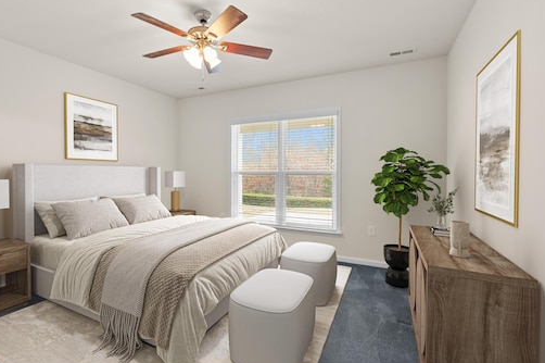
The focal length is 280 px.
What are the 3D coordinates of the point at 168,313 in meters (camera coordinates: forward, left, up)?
(1.76, 0.68, -0.85)

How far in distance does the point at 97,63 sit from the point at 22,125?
1156 millimetres

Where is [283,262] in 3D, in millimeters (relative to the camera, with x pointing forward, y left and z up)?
(2768, -93, -789)

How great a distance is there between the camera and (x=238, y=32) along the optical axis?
8.92ft

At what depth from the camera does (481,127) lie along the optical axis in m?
2.17

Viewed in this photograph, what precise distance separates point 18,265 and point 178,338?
1.93 metres

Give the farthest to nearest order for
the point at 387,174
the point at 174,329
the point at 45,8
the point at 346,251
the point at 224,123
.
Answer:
the point at 224,123, the point at 346,251, the point at 387,174, the point at 45,8, the point at 174,329

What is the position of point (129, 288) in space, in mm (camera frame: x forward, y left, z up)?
(1909, 1025, -759)

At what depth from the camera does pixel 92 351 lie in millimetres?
1886

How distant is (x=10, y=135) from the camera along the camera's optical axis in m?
2.74

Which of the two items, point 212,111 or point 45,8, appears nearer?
point 45,8

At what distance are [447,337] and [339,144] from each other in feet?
9.35

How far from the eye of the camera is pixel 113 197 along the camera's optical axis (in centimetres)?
362

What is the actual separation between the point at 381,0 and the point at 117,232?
323 cm

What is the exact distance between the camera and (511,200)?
5.58ft

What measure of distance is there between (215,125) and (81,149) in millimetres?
2121

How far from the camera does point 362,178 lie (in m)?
3.94

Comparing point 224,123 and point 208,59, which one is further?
point 224,123

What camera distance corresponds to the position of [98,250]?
222cm

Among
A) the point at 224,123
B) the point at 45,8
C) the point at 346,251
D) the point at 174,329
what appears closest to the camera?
the point at 174,329

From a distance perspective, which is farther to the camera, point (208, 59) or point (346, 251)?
point (346, 251)

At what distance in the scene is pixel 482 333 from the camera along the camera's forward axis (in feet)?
4.85

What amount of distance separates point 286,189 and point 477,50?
2.80 m
